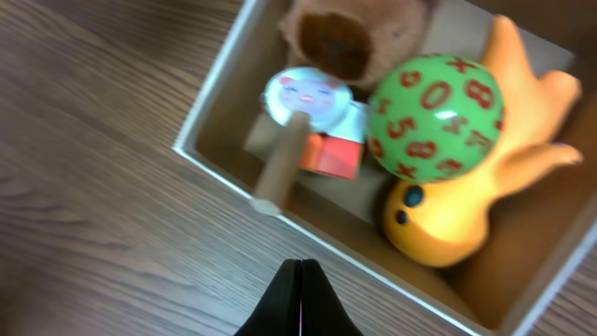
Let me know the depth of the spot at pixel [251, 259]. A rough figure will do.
Approximately 10 inches.
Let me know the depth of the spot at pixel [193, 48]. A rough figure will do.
Approximately 10 inches.
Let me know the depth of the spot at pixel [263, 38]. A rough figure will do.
Approximately 7 inches.
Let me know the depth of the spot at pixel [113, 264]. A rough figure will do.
Approximately 11 inches.
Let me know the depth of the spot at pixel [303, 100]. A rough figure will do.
Approximately 7 inches.
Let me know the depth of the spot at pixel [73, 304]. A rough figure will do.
Approximately 11 inches.
